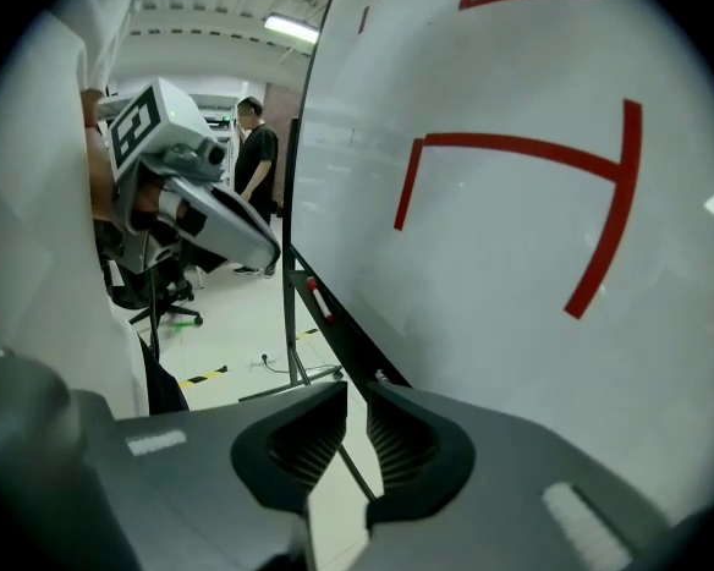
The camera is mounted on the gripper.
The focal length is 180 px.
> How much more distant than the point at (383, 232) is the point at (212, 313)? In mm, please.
992 mm.
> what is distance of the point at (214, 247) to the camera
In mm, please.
122 mm.
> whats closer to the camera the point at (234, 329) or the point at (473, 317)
The point at (473, 317).
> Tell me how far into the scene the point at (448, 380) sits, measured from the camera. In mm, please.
133 mm.
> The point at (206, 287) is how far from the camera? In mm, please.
1391 mm.
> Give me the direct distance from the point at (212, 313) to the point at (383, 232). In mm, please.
1517 mm.
